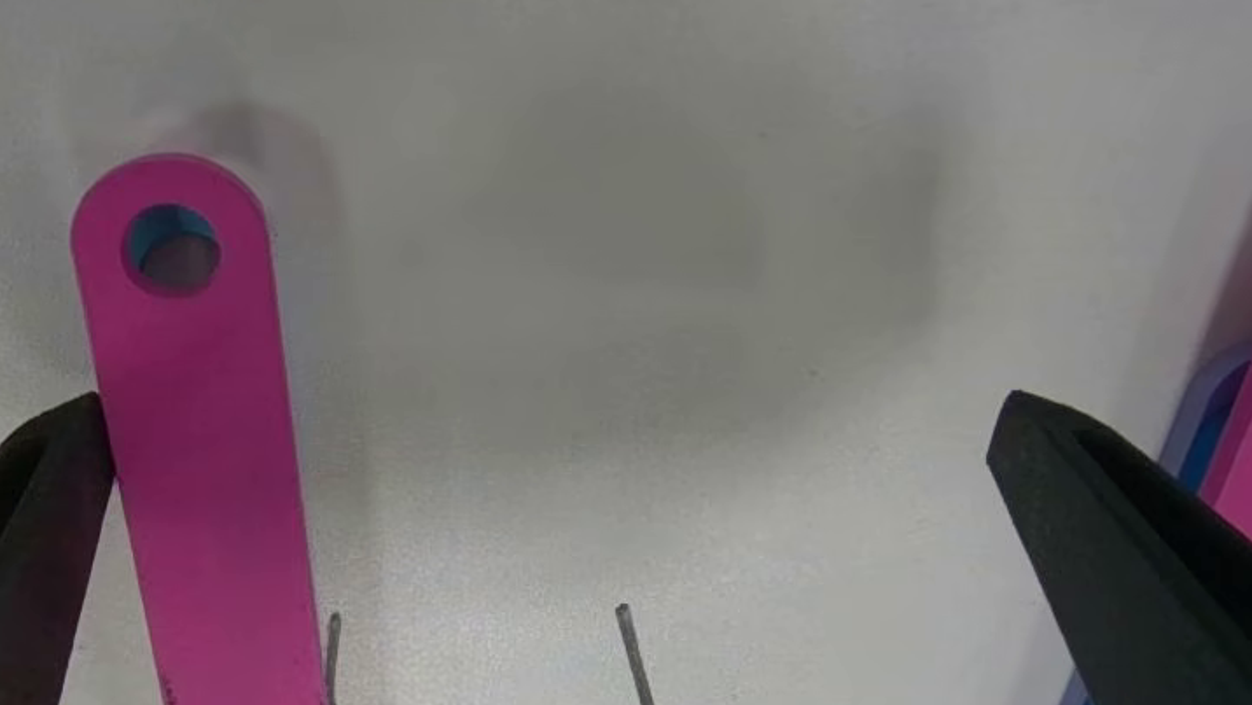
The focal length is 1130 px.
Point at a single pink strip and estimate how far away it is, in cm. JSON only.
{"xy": [222, 592], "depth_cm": 13.3}
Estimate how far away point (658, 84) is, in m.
0.126
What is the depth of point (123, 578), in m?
0.141
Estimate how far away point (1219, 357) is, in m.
0.153
